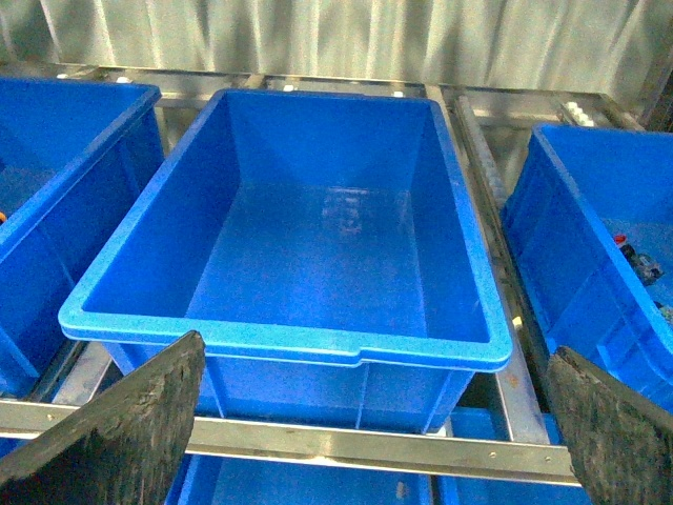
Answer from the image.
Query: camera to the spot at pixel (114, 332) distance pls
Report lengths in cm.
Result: It's roughly 30.9 centimetres from the lens.
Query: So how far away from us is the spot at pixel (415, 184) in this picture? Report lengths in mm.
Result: 709 millimetres.
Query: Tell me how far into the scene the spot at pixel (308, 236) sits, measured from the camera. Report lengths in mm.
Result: Around 667 millimetres.
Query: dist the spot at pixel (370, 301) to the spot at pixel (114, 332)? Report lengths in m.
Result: About 0.328 metres apart.
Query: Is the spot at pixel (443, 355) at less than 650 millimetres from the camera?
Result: yes
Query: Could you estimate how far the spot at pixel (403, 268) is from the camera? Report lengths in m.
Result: Maybe 0.614 metres.
